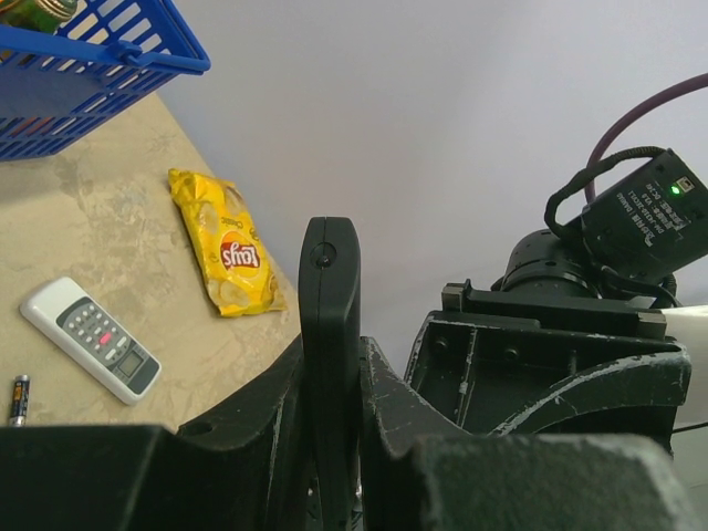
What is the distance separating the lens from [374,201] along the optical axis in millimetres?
772

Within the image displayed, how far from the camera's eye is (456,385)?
0.584 feet

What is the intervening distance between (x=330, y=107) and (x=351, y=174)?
0.116m

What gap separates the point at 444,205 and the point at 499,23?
0.289m

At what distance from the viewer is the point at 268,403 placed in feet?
0.277

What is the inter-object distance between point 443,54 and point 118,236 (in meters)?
0.539

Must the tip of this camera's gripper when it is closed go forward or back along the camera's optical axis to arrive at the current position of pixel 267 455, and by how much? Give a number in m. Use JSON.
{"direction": "back", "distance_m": 0.087}

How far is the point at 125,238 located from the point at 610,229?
0.501 meters

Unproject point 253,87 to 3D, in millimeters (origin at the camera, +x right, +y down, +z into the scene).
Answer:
(-184, -312, 738)

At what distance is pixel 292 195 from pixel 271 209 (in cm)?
5.1

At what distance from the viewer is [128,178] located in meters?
0.562

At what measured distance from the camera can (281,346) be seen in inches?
26.95

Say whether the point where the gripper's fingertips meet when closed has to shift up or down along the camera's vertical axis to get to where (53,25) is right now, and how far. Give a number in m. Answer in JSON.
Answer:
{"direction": "up", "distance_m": 0.206}

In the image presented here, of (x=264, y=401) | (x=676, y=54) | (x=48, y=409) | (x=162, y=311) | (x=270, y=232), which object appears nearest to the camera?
(x=264, y=401)

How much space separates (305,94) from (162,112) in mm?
240

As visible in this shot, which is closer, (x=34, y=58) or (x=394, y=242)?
(x=34, y=58)

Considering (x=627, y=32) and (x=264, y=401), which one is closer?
(x=264, y=401)

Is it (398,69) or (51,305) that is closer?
(51,305)

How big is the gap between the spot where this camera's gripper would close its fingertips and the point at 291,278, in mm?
709

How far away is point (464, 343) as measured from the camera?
0.187m

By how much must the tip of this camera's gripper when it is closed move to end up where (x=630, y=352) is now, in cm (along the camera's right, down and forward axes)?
(11.1, 0.7, 1.5)

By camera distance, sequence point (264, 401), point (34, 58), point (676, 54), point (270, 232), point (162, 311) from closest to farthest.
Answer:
point (264, 401), point (34, 58), point (162, 311), point (676, 54), point (270, 232)

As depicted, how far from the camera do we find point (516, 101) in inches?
26.80

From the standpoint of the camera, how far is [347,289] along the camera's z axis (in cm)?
8.8

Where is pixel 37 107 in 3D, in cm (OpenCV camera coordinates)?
(-26.0, -12.9, 34.2)

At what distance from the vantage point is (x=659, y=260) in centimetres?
21.6

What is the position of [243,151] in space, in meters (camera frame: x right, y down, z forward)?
(-0.212, -0.213, 0.777)
